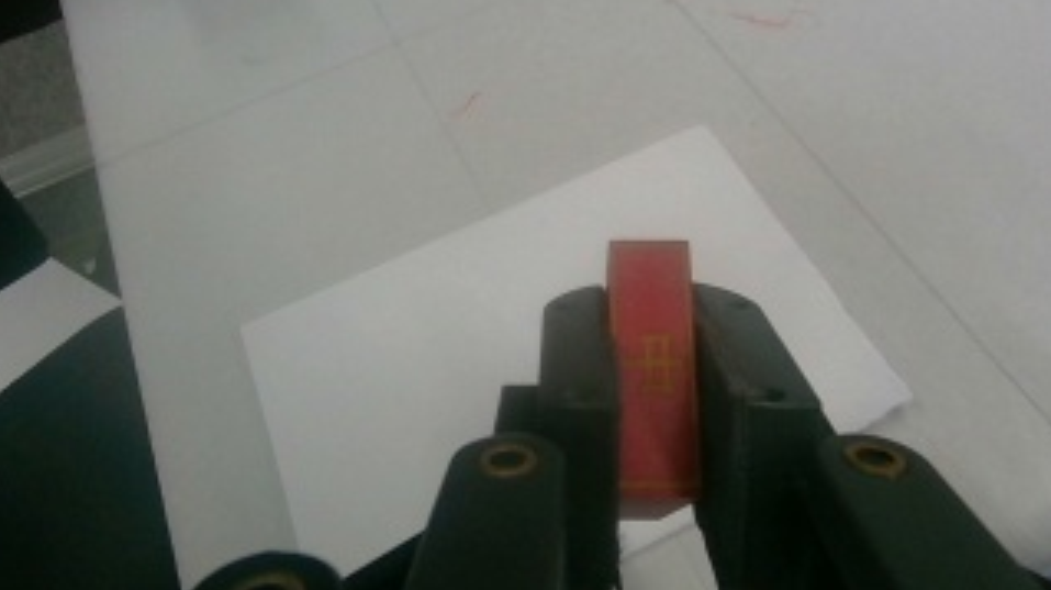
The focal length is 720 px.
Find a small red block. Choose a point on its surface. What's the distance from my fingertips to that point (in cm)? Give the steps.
Where the fingertips would meet: pixel (638, 347), depth ~ 11.2 cm
Small red block: pixel (653, 383), depth ~ 9.0 cm
Forward = object depth - fingertip depth = 9.0 - 11.2 = -2.2 cm
Right of the fingertips ~ 0.0 cm
Down from the fingertips ~ 0.3 cm
Straight-line distance = sqrt(forward**2 + right**2 + down**2) = sqrt((-2.2)**2 + 0.0**2 + 0.3**2) = 2.2 cm
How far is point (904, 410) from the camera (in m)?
0.172
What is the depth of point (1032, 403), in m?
0.171
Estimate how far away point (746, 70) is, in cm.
22.9
